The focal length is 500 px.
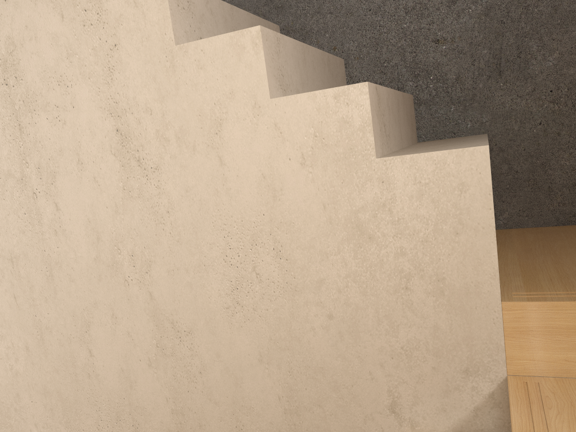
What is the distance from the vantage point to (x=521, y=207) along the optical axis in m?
1.83

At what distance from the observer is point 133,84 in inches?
55.0

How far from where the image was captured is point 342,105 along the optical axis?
3.92 feet

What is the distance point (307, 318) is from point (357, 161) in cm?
44

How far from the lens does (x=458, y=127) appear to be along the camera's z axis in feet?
6.09

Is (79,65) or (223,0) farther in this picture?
(223,0)

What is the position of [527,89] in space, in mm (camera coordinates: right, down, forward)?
(843, -444, 1753)

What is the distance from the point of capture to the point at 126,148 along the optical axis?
145 centimetres

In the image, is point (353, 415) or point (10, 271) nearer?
point (353, 415)

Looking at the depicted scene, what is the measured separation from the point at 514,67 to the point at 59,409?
2.00 metres

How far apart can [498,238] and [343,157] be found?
32.2 inches

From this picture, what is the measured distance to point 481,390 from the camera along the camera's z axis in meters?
1.20

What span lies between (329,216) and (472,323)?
1.40 ft

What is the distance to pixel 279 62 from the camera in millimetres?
1337

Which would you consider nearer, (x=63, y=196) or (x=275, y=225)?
(x=275, y=225)

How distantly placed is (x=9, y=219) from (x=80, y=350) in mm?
499

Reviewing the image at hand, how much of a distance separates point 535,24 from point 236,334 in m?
1.44

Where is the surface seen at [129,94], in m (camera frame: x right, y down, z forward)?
(-0.45, -0.34, 1.41)

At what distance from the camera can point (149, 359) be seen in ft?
5.12

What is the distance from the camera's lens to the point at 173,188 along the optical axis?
1.41 m

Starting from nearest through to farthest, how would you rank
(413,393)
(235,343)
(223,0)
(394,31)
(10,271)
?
(413,393) → (235,343) → (10,271) → (394,31) → (223,0)

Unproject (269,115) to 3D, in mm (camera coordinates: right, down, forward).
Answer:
(-46, -255, 1268)

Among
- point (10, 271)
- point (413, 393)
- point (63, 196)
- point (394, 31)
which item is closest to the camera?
point (413, 393)
